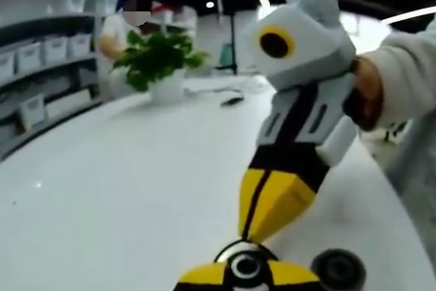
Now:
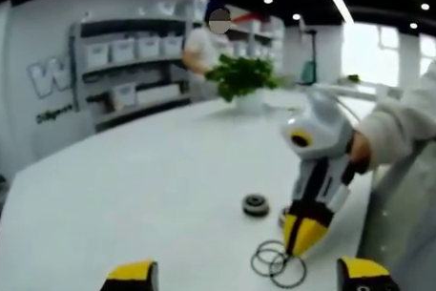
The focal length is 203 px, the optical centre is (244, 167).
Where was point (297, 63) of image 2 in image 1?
[210, 51]
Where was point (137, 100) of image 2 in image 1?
[47, 115]
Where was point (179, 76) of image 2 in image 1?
[89, 80]
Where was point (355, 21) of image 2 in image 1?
[271, 4]
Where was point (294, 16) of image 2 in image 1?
[208, 4]
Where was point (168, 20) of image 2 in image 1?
[77, 17]
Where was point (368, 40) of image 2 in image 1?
hidden
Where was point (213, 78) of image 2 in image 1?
[120, 64]
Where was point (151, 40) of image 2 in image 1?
[58, 41]
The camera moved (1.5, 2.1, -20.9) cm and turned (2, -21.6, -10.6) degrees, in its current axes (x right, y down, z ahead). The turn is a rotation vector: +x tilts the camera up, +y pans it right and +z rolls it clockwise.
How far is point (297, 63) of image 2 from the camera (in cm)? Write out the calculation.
Match in image 1: (210, 51)
Lens distortion: too large to triangulate
Depth by eye ≈ 457.1 cm
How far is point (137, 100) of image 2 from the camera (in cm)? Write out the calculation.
Match in image 1: (47, 115)
Lens distortion: too large to triangulate
Depth by eye ≈ 217.2 cm
